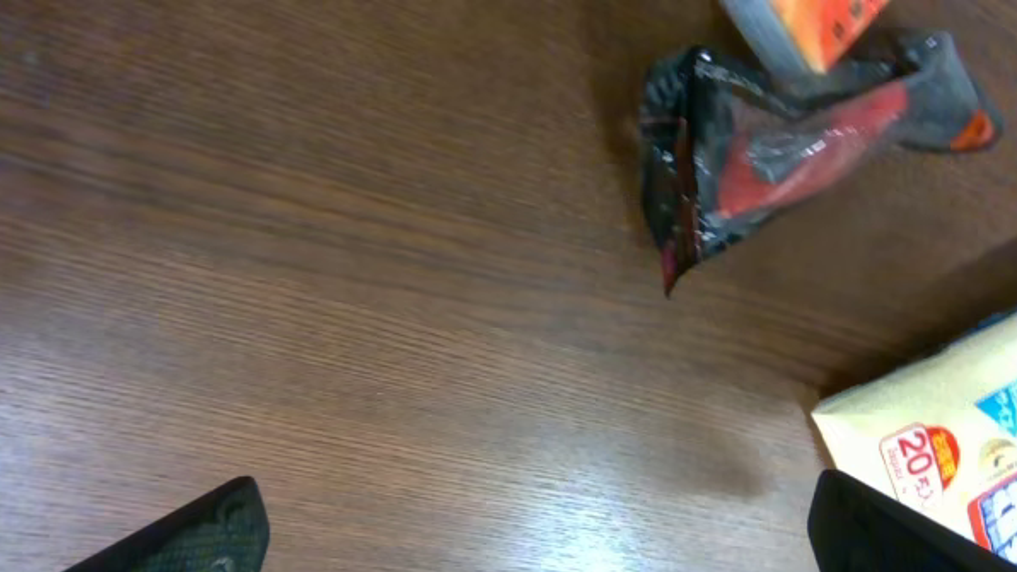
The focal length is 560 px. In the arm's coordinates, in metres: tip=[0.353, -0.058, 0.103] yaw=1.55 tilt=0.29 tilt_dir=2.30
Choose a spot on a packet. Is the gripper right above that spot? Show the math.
Packet: at (956, 434)
Spot straight below the gripper: (474, 322)
Error right in the image ≈ 0.203 m
Error up in the image ≈ -0.055 m
Image right, in the arm's axes = (cos(yaw), sin(yaw)) = (cos(1.55), sin(1.55)) = (0.021, 1.000)
Image up, in the arm's axes = (-sin(yaw), cos(yaw)) = (-1.000, 0.021)
Move = error right × image right + error up × image up = 0.203 × (0.021, 1.000) + (-0.055) × (-1.000, 0.021) = (0.059, 0.202) m
Goal = tip + move = (0.353, -0.058) + (0.059, 0.202) = (0.412, 0.144) m
Distance to move = √(0.059² + 0.202²) = 0.210 m
Lined up (within 0.02 m)? 0.210 ≥ 0.02, so no
